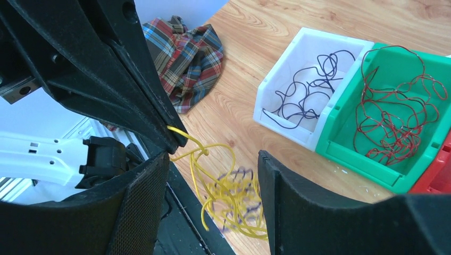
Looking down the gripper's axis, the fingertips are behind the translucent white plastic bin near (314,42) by 28.4 cm.
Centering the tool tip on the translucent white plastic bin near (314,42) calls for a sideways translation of 16.2 cm to the right.
